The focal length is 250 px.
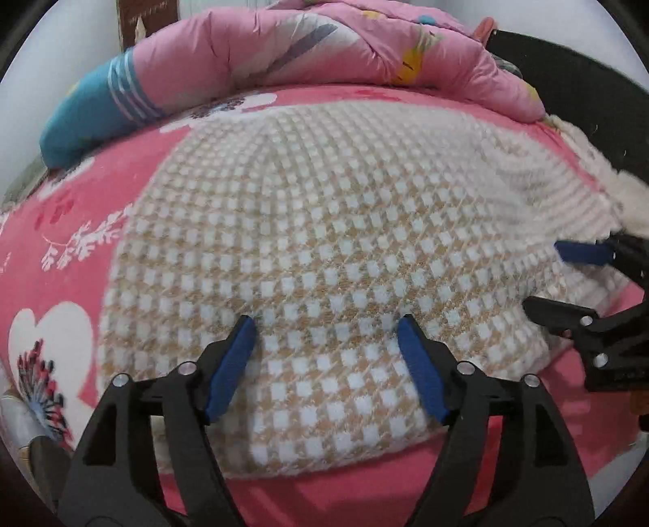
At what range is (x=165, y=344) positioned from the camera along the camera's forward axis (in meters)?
0.094

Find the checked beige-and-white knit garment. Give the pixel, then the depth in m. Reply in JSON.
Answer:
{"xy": [325, 243], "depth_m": 0.133}

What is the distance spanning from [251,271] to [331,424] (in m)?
0.084

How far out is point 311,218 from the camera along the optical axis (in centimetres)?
14.1

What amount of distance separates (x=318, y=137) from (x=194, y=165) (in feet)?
0.310

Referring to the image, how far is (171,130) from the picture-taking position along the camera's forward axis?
1.223 ft

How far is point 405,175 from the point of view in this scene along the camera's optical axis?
0.145 metres

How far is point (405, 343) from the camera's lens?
103 mm

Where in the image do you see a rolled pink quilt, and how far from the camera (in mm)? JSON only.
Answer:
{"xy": [304, 53], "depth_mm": 437}

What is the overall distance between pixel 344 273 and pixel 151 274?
0.099m

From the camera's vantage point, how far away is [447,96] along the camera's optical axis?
1.709 ft

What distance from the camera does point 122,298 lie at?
9.3 cm

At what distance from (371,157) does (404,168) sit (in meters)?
0.023

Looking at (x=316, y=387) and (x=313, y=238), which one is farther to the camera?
(x=313, y=238)

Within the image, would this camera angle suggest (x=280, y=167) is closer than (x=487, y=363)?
No

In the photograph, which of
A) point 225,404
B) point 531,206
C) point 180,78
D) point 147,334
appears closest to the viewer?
point 225,404

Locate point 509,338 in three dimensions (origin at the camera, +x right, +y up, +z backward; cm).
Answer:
(10.0, -4.4, -10.4)

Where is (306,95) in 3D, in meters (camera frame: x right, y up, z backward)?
(-0.041, 0.335, -0.434)

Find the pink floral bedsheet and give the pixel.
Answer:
(81, 211)

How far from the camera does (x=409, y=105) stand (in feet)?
0.692
